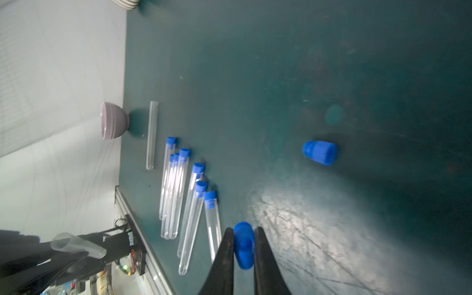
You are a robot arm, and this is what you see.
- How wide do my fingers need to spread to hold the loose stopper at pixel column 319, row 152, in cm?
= 1.5
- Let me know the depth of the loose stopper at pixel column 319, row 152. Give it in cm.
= 12.0
